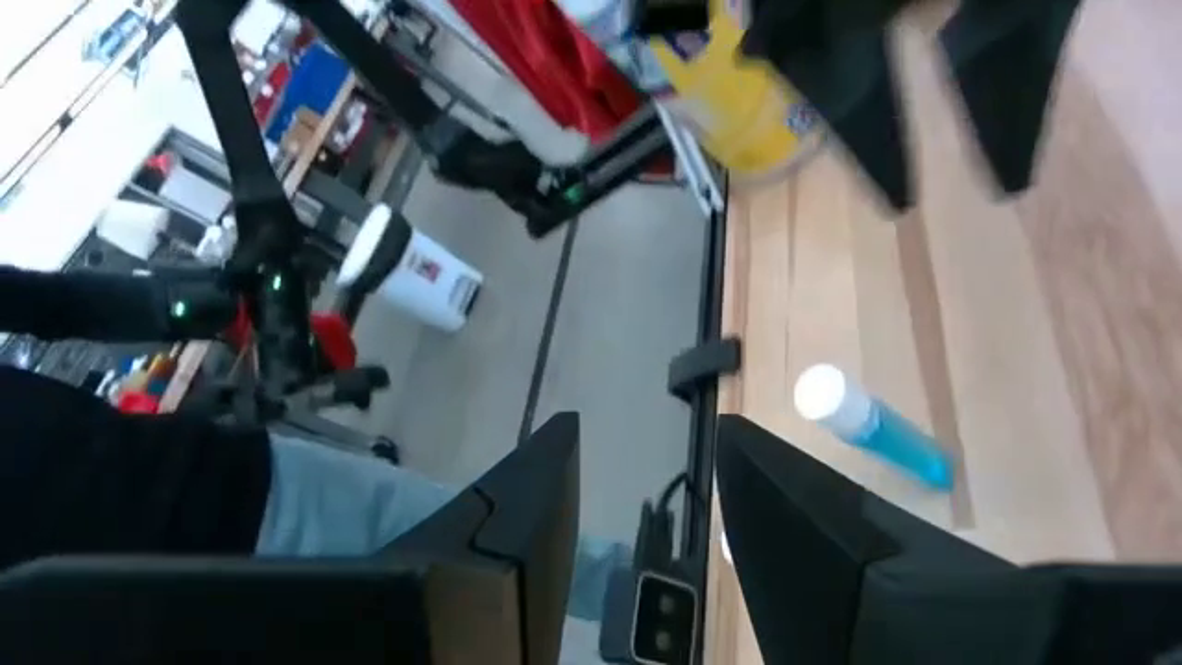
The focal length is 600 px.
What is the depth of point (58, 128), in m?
3.615
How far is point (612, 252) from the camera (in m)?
2.212
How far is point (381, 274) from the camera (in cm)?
257.7
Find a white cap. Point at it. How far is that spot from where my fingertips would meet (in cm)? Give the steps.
Where the fingertips would meet: pixel (649, 436), depth ~ 10.9 cm
White cap: pixel (832, 398), depth ~ 23.1 cm
Ahead = object depth - fingertip depth = 23.1 - 10.9 = 12.2 cm
Right of the fingertips ~ 8.2 cm
Down from the fingertips ~ 0.6 cm
Distance = sqrt(ahead**2 + right**2 + down**2) = sqrt(12.2**2 + 8.2**2 + 0.6**2) = 14.7 cm
